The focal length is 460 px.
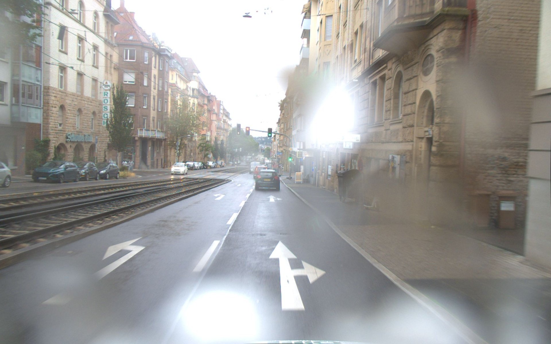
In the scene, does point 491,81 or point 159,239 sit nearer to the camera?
point 159,239

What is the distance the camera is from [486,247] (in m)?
8.71

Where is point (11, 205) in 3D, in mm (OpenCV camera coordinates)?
(-8125, 1061, 13994)

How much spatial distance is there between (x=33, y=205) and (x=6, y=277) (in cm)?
1011

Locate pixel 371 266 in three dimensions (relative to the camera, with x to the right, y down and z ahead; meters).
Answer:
(1.44, 1.47, 7.32)

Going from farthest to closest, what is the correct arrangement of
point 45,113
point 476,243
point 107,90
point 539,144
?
point 107,90 → point 45,113 → point 476,243 → point 539,144

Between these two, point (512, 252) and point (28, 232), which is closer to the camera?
point (512, 252)

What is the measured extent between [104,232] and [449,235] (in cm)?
768

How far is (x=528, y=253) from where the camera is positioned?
7.67 metres

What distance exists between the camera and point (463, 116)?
12.0 meters

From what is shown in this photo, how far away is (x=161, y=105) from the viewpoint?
76.9 m

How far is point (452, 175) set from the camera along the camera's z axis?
12.0 metres

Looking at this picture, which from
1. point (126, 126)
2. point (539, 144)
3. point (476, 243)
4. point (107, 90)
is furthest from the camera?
point (107, 90)

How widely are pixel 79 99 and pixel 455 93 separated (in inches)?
1610

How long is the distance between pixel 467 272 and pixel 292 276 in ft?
8.29

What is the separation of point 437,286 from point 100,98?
50.3 meters

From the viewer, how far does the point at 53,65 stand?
3935 cm

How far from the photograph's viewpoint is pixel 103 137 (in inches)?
2045

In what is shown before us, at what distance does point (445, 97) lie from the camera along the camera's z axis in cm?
1197

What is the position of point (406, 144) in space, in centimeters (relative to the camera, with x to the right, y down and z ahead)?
(409, -75, 1499)

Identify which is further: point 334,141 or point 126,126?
point 126,126

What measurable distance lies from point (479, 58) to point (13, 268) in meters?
10.6

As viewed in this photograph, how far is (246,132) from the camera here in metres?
55.7
